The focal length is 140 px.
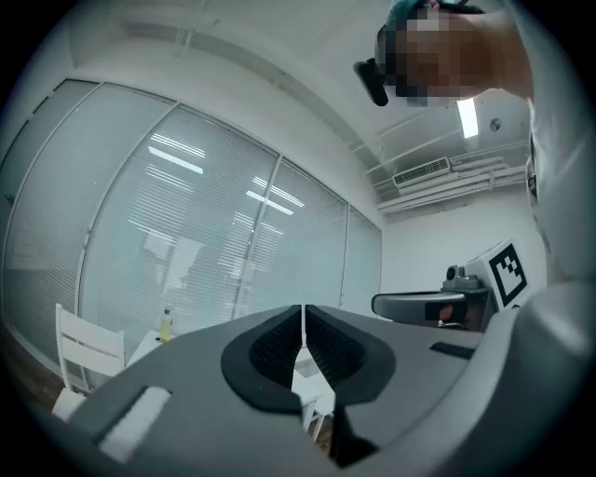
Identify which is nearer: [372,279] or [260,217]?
[260,217]

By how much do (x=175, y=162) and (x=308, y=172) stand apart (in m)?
1.243

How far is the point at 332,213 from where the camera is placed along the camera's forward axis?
1.631 meters

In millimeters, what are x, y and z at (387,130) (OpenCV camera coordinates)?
(1362, -1644, 1631)

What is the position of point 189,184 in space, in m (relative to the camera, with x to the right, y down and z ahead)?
(-0.756, -0.367, 0.795)

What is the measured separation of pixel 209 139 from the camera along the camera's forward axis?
0.892 meters

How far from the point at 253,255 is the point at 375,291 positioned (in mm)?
1968

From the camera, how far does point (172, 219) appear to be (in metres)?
0.717

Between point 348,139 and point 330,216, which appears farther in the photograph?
point 348,139

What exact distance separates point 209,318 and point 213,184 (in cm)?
92.8

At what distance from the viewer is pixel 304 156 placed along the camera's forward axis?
150.2 cm

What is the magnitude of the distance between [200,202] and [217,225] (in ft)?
0.661

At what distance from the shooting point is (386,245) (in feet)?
7.641

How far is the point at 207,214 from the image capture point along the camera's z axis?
2.801 feet

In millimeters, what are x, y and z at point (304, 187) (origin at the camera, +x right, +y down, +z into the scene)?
(63, -529, 1427)

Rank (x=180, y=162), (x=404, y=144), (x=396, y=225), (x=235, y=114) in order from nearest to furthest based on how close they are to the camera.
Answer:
(x=180, y=162), (x=235, y=114), (x=404, y=144), (x=396, y=225)

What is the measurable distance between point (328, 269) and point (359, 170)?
1942 mm

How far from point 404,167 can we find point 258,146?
8.413 ft

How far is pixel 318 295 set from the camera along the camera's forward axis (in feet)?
4.316

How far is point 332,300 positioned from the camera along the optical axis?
4.636 ft

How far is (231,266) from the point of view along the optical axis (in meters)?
0.910

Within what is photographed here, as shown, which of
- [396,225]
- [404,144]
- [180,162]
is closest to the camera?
[180,162]

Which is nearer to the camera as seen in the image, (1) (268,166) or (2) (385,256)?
(1) (268,166)
